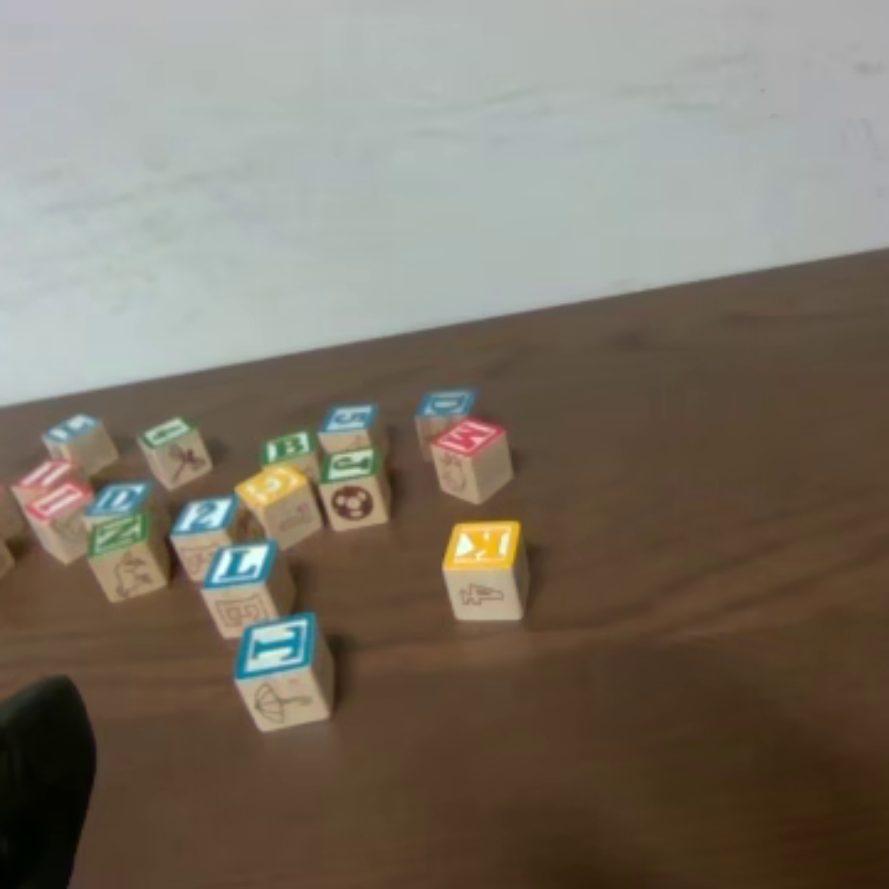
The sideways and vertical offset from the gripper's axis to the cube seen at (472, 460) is 0.2 centimeters to the left and 10.6 centimeters down.
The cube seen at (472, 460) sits 31.1 centimeters from the gripper's fingertips.
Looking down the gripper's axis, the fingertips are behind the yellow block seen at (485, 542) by 22.0 centimeters.
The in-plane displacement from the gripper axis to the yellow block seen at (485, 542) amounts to 0.3 centimeters to the right and 10.9 centimeters down.
